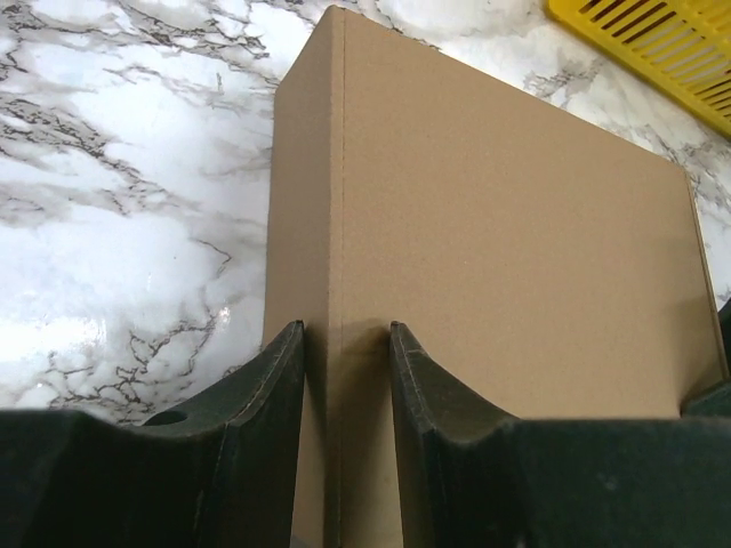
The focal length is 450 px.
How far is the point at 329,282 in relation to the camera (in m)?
0.138

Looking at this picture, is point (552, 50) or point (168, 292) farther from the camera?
point (552, 50)

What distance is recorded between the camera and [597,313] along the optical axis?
0.207 m

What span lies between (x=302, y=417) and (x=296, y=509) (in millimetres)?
29

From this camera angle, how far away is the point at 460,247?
0.169 m

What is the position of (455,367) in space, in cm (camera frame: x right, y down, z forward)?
(3.1, 3.1, 15.8)

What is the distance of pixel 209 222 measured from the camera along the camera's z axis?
0.185 metres

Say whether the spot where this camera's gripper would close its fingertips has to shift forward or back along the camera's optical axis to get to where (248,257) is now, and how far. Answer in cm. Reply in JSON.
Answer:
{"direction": "forward", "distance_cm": 4.1}

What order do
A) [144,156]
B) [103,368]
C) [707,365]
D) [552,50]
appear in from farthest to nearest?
[552,50] > [707,365] > [144,156] > [103,368]

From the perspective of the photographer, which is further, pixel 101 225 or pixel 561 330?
pixel 561 330

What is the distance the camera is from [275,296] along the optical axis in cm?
17.7

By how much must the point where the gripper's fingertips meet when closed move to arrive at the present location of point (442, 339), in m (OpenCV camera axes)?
(0.032, 0.002, 0.007)

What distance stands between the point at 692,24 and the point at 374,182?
0.350 meters

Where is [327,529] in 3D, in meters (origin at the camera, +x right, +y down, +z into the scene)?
(-0.012, 0.070, 0.124)

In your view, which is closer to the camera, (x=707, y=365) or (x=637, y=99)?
(x=707, y=365)

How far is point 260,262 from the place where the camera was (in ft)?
0.633

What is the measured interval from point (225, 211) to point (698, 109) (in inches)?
19.38

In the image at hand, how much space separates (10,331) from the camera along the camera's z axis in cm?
14.4

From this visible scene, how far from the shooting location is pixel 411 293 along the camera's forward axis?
0.153 meters

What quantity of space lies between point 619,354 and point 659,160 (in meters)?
0.141

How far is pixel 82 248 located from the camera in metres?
0.159

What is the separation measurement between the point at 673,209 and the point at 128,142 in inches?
11.65

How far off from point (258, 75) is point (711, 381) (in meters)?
0.295

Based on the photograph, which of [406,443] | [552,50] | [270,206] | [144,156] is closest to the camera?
[406,443]

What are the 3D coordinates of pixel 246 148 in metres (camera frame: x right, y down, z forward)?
(-0.055, -0.058, 0.199)

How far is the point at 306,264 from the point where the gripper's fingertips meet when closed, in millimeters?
29

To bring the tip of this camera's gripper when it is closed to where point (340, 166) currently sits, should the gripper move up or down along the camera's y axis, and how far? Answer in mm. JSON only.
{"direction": "up", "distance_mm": 57}
